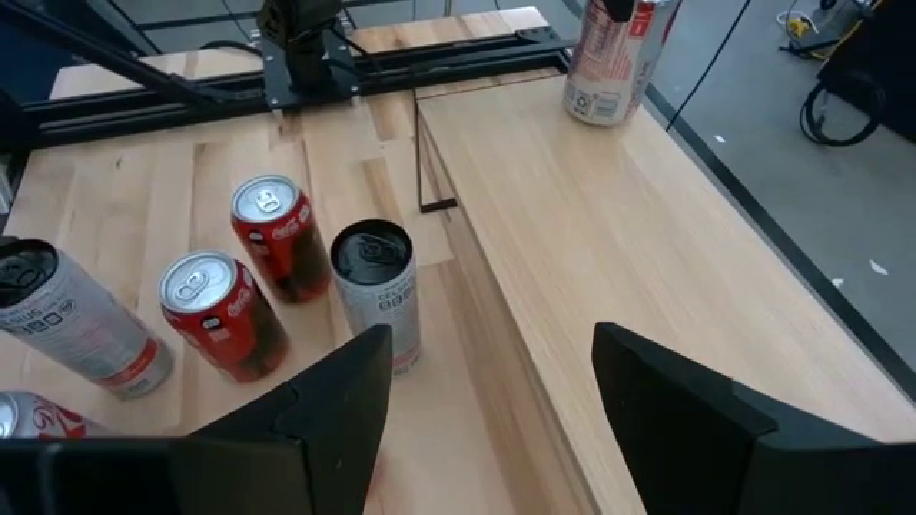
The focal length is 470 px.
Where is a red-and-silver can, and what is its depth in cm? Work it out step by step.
Pixel: (613, 65)
Opposite edges: (577, 46), (654, 68)
Apparent size = √((654 − 577)² + (68 − 46)²) = 80 px
Actual size ≈ 6.2 cm
Distance from the camera = focal length × actual size ÷ apparent size = 470 × 6.2 ÷ 80 = 36.4 cm
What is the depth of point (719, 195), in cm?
35.9
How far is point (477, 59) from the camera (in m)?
0.699
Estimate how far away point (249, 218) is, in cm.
37.0
